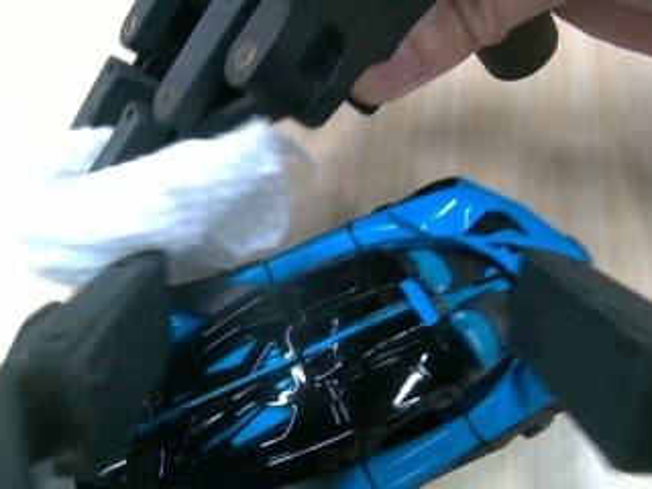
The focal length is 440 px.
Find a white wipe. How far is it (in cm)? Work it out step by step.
Position in the image: (190, 202)
Endpoints: (22, 210), (288, 197)
Size in pixels = sqrt((288 - 22)^2 + (210 - 197)^2) = 266 px
True size: about 5.2 cm
Distance = focal length * true size / size in pixels = 440 * 5.2 / 266 = 8.6 cm
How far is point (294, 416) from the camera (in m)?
0.09
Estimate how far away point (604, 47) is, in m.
0.21
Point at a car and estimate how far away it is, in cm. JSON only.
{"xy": [349, 382], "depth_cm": 8.8}
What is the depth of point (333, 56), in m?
0.08
